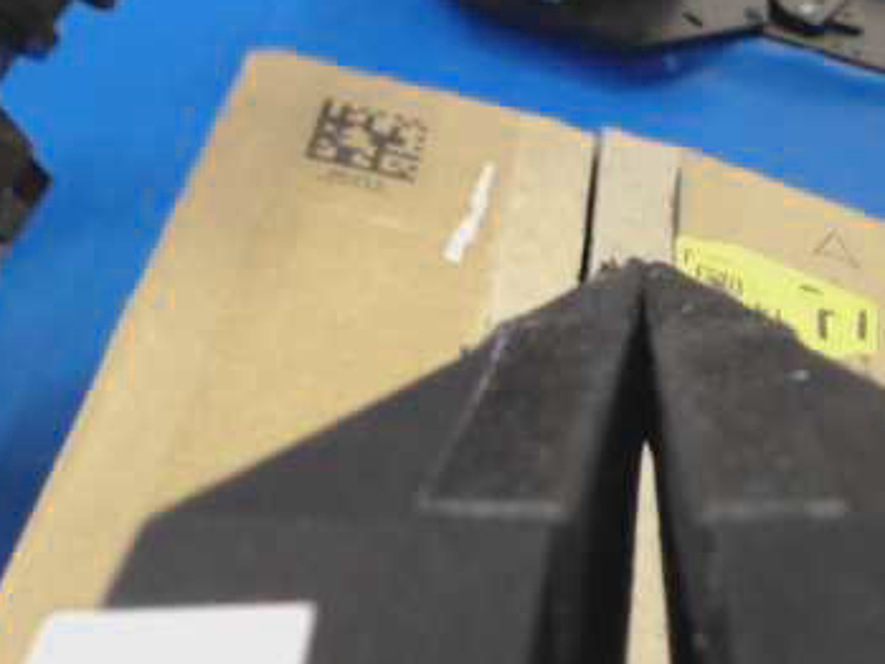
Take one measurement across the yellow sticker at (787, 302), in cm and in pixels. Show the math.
Real size ≈ 6.2 cm
Opposite edges: (676, 255), (879, 341)
Size in the image = √((879 - 676)² + (341 - 255)²) = 220 px
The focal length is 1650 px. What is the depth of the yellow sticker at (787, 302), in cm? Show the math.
Depth = focal length × real size / size in the image = 1650 × 6.2 / 220 = 46.5 cm
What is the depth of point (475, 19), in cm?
74.7
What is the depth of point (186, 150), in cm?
60.4
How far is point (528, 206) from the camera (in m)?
0.447
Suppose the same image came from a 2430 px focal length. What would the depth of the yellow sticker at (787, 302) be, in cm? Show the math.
Depth = focal length × real size / size in the image = 2430 × 6.2 / 220 = 68.5 cm
